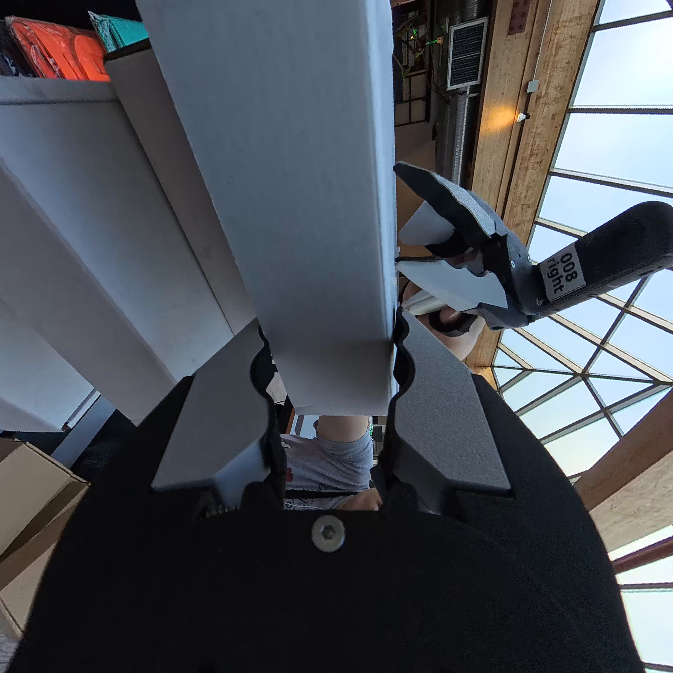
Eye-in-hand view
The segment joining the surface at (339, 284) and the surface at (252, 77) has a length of 5.7 centimeters.
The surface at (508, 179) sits 488.4 centimeters from the camera.
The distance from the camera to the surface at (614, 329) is 486.0 centimeters.
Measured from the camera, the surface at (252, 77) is 6.6 centimeters away.
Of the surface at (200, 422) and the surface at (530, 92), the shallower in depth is the surface at (200, 422).
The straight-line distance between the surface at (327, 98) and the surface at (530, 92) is 591.6 centimeters.
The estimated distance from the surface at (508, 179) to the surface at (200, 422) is 629.2 centimeters.
